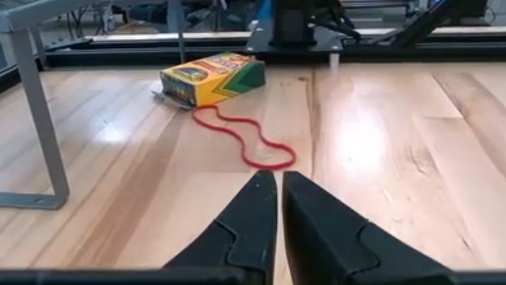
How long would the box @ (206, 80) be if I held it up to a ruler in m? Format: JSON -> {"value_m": 0.118}
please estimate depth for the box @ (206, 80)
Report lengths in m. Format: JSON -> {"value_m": 0.432}
